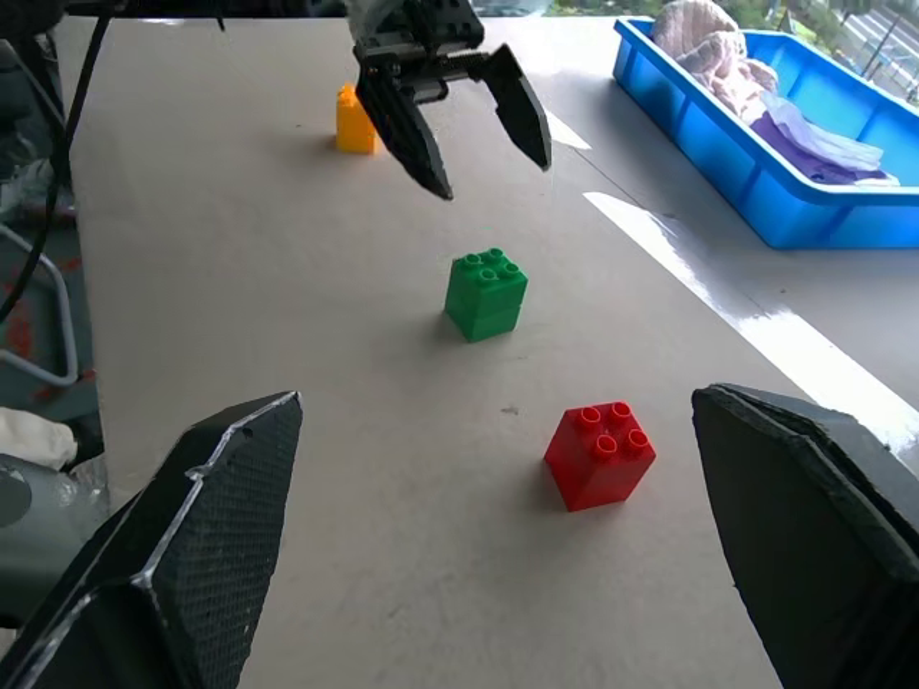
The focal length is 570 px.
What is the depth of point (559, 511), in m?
0.240
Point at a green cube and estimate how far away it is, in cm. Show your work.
Pixel: (486, 287)
Endpoints: (479, 339), (494, 248)
Span in pixels = sqrt((494 - 479)^2 + (339 - 248)^2) = 92 px
Physical span ≈ 4.8 cm
Depth = focal length * physical span / span in pixels = 570 * 4.8 / 92 = 29.7 cm
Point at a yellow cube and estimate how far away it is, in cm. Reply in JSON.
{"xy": [355, 135], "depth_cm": 41.2}
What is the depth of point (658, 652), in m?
0.205
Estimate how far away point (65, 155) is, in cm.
37.1
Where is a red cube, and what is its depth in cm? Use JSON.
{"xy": [600, 452], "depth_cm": 21.9}
